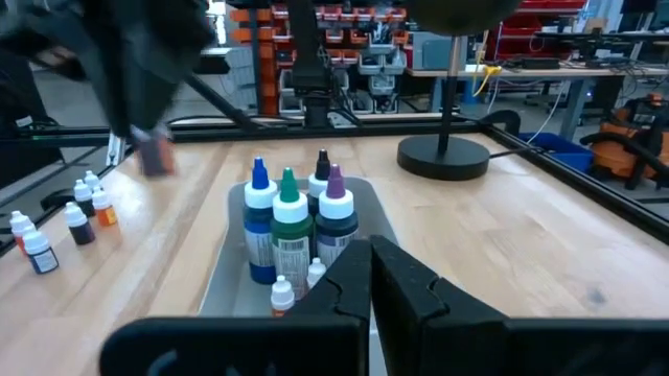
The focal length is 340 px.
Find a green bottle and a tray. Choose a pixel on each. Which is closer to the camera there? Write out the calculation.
Green bottle: at (294, 220), depth ≈ 25.7 cm
Tray: at (235, 297), depth ≈ 29.3 cm
Depths: 25.7 < 29.3
Closer: green bottle
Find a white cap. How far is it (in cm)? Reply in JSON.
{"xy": [282, 298], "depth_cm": 25.2}
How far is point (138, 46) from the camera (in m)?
0.180
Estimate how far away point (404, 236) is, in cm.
39.0
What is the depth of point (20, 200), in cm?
218.7
